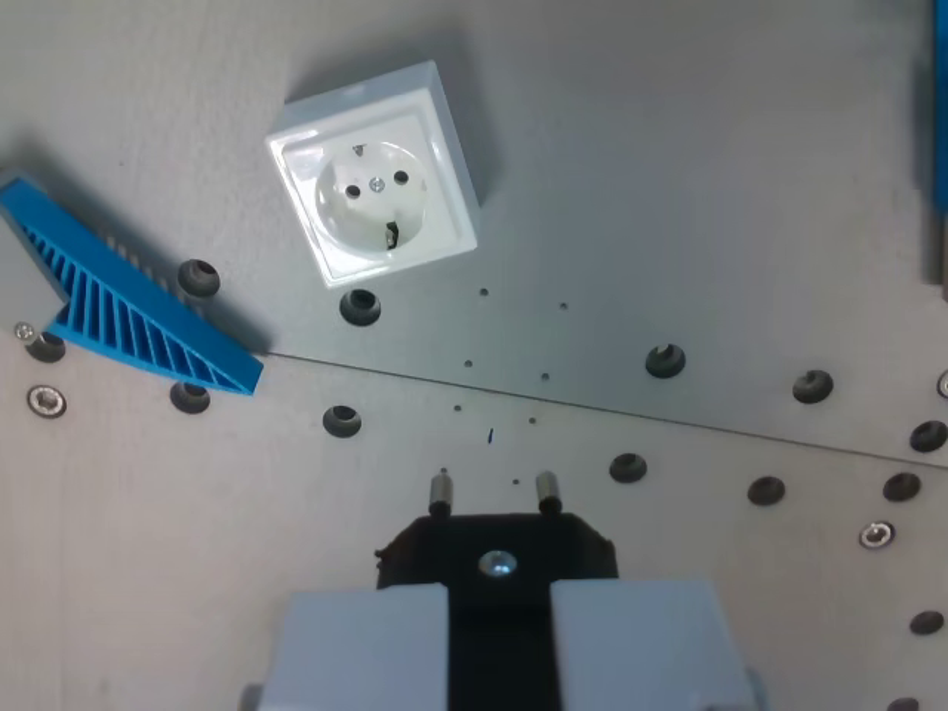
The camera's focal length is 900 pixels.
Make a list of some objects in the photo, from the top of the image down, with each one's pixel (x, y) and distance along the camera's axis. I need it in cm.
blue plastic part: [941, 102]; 34.8 cm
white power socket: [374, 172]; 33.2 cm
blue plastic part: [113, 310]; 36.9 cm

